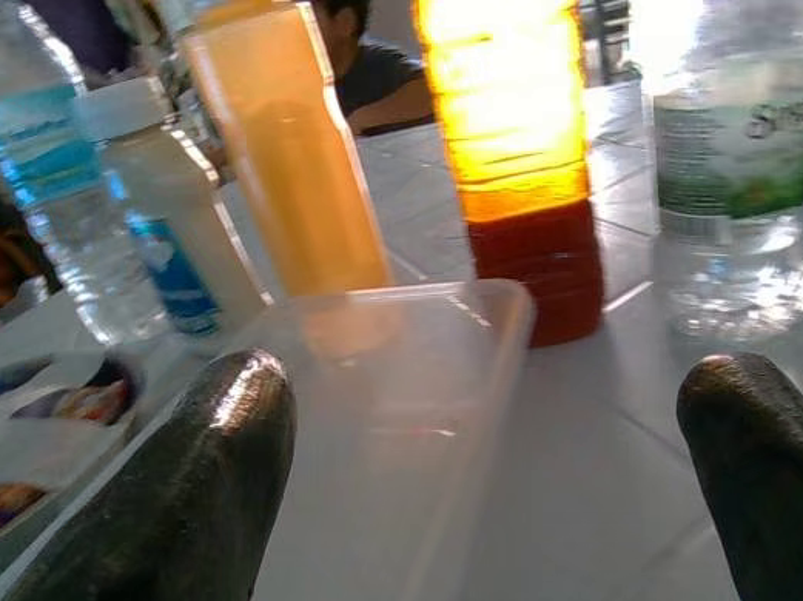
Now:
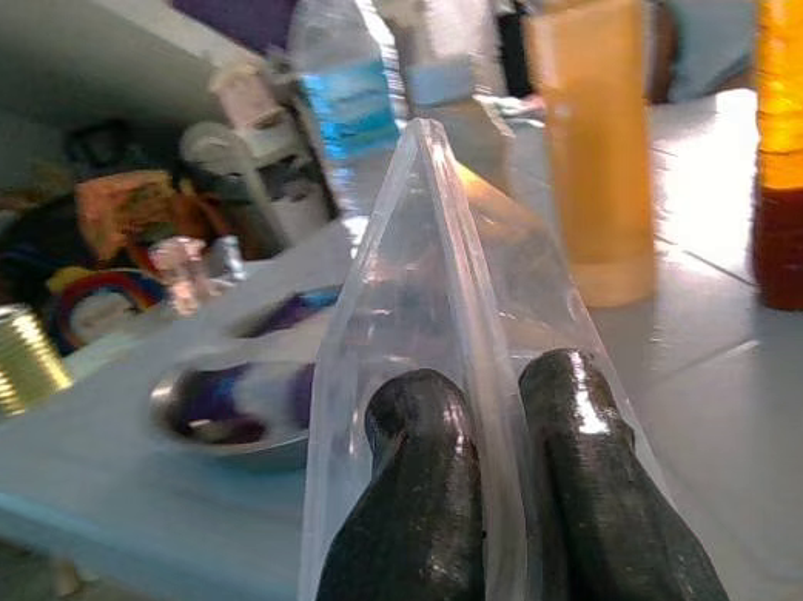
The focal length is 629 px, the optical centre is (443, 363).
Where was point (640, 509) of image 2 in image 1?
on the gripper
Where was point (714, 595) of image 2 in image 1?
on the gripper
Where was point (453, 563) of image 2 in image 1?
on the gripper
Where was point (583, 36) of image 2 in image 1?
[241, 56]
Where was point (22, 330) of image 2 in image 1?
out of view
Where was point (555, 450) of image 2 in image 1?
on the gripper
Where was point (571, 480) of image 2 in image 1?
on the gripper
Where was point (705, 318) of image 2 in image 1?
[433, 364]
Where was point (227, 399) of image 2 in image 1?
out of view
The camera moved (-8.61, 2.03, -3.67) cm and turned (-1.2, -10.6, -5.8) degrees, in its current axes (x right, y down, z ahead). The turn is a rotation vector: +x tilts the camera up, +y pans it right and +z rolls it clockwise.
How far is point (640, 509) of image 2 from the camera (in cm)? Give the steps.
Match in image 1: it moves with the camera, so can't triangulate
Depth ≈ 6.4 cm
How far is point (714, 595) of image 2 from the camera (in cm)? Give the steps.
Match in image 1: it moves with the camera, so can't triangulate
Depth ≈ 6.0 cm
